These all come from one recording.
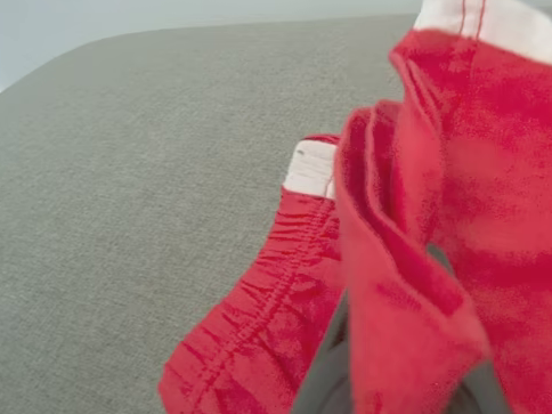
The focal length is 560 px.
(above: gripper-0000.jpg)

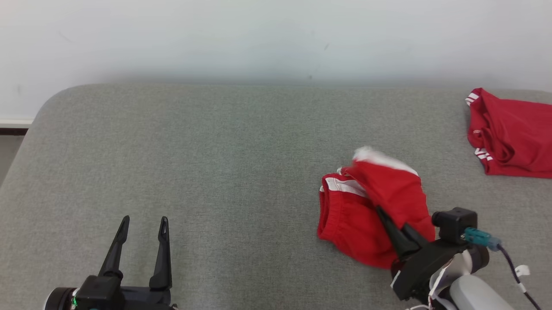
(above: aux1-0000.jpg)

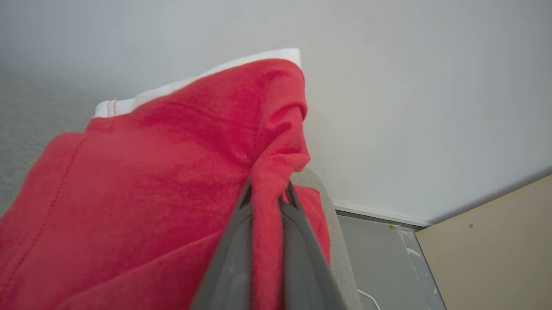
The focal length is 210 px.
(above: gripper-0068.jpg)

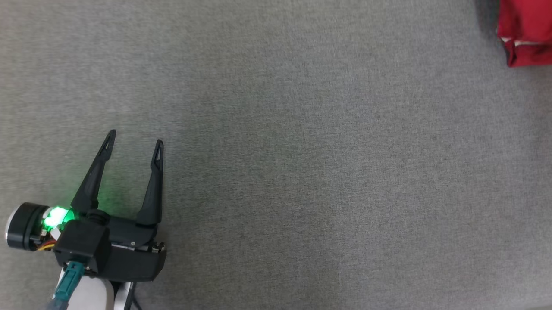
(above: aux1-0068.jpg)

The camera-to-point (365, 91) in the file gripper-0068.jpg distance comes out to 15.3 inches.
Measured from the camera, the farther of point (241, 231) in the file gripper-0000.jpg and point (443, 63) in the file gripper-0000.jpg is point (241, 231) in the file gripper-0000.jpg.
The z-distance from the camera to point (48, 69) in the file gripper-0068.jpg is 11.7 inches.
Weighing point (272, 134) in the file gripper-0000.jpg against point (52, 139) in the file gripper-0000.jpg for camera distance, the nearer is point (272, 134) in the file gripper-0000.jpg.
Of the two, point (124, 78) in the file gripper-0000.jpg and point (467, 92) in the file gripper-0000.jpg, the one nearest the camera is point (467, 92) in the file gripper-0000.jpg.
